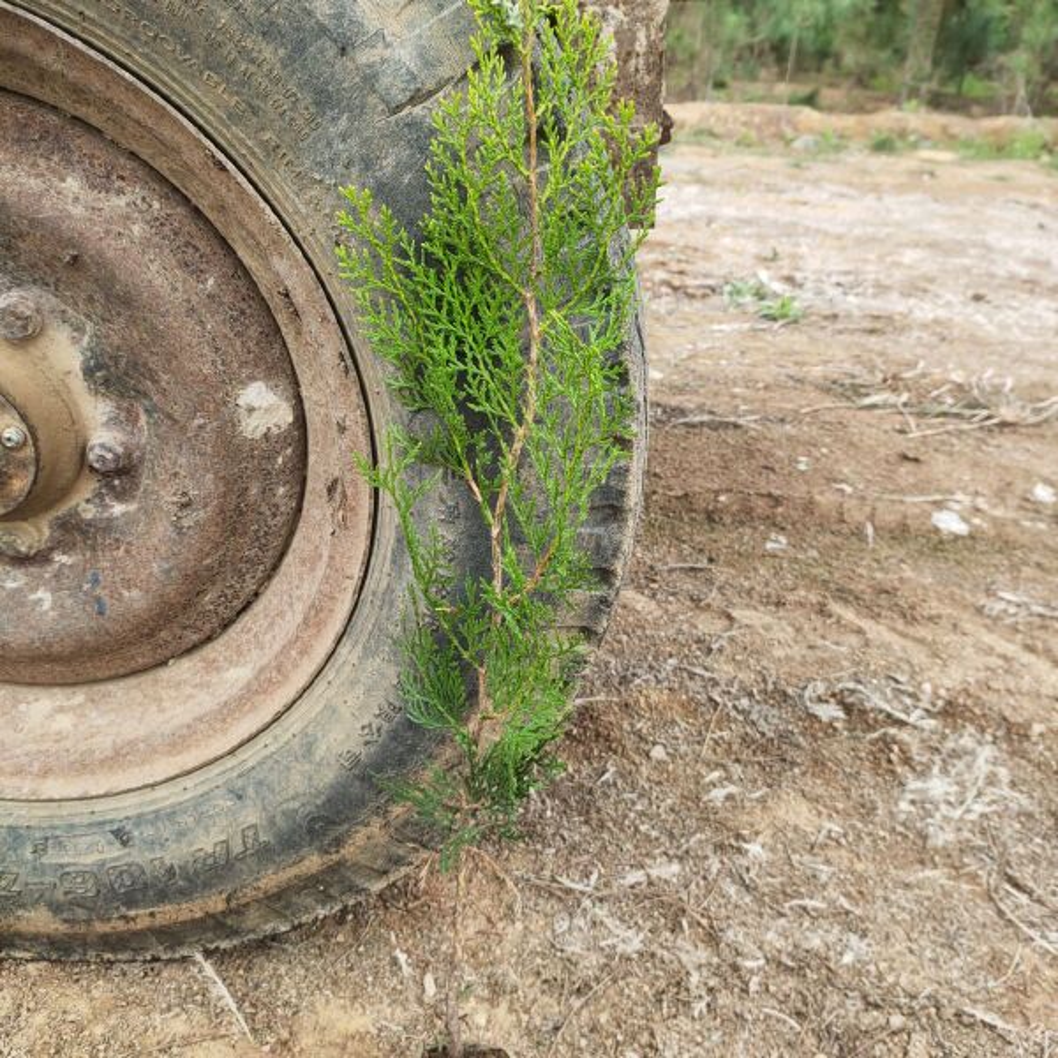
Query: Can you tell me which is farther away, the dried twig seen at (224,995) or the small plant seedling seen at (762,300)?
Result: The small plant seedling
